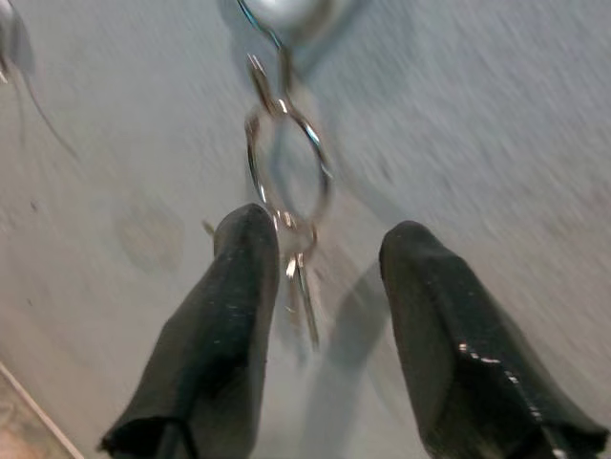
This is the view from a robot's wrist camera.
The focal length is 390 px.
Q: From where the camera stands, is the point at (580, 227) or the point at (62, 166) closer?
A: the point at (580, 227)
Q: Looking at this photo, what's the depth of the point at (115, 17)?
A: 0.165m
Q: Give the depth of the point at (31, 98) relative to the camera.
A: 0.243m
